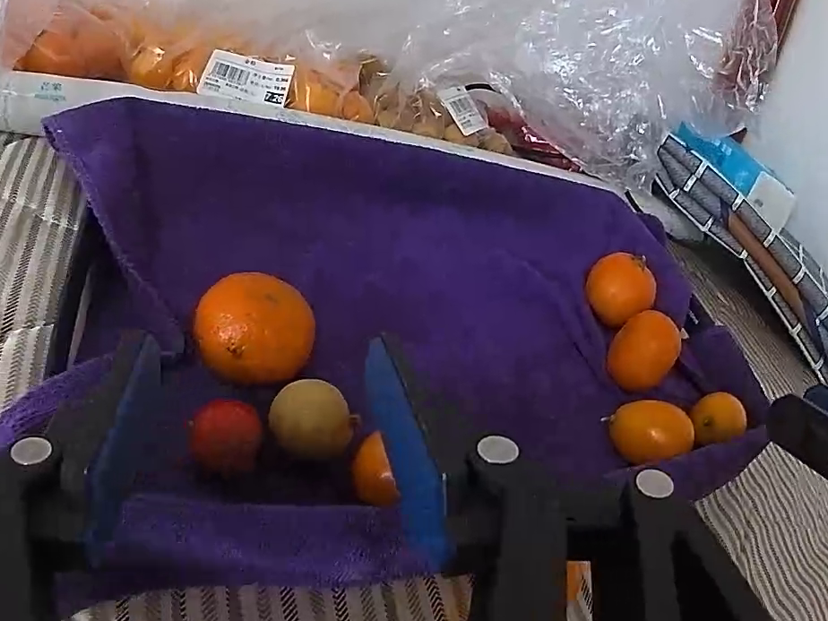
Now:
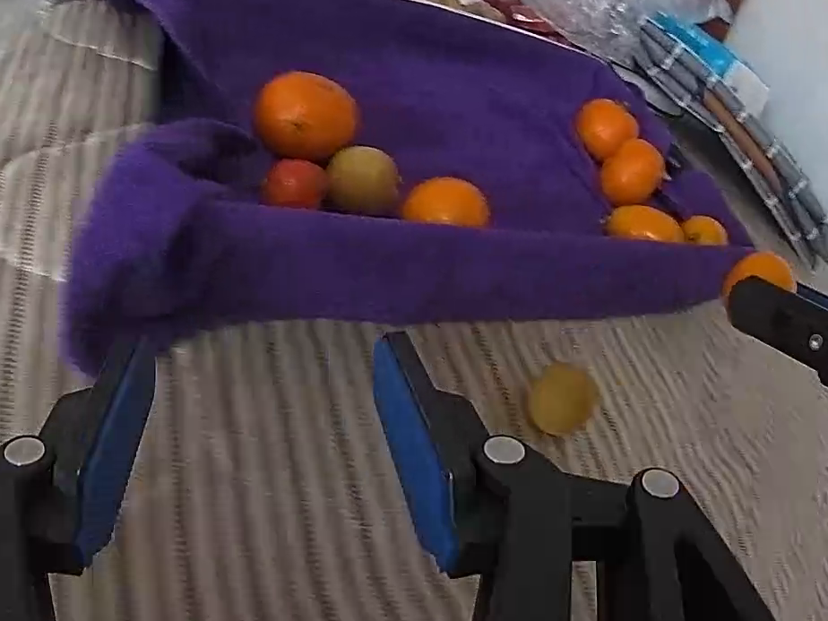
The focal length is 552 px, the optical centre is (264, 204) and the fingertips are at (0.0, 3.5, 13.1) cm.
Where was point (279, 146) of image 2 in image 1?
[218, 369]
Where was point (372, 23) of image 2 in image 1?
[354, 174]
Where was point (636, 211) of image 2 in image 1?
[644, 408]
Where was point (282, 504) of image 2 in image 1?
out of view
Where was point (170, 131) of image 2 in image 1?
[76, 374]
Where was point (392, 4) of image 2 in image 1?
[378, 149]
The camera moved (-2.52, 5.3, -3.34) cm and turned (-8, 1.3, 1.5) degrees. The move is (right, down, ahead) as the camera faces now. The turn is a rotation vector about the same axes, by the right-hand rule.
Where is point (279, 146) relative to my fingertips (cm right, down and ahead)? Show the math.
Same point in image 1: (218, 369)
Lens distortion: small
With the camera's turn undone = (218, 369) rotated by (8, -1.3, -1.5) degrees = (210, 289)
Shift in y = 289 - 146 = 143 px
Pixels from centre = 289 - 204 = 85 px
Depth = (focal length * move down - pixels from centre * move ahead) / shift = (552 * 5.3 - 85 * (-3.34)) / 143 = (2925.6 - (-283.9)) / 143 = 3209.5 / 143 = 22.4 cm
Right of the camera = (x - centre x) * depth / focal length = (279 - 264) * 22.4 / 552 = 0.6 cm
Down from the camera = (y - centre y) * depth / focal length = (146 - 204) * 22.4 / 552 = -2.4 cm
From the fingertips = (right, down, depth) - fingertips = (0.6, -2.4, 22.4) - (0.0, 3.5, 13.1) = (0.6, -5.9, 9.3) cm
Between the fingers? no
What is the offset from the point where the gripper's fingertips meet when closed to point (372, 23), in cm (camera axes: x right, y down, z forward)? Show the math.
Same point in image 1: (354, 174)
Lens distortion: too large to triangulate
Estimated depth ≈ 32.1 cm
Right of the camera ≈ 6.6 cm
Down from the camera ≈ -11.1 cm
From the fingertips = (right, down, depth) - fingertips = (6.6, -11.1, 32.1) - (0.0, 3.5, 13.1) = (6.6, -14.6, 19.0) cm
Between the fingers? no
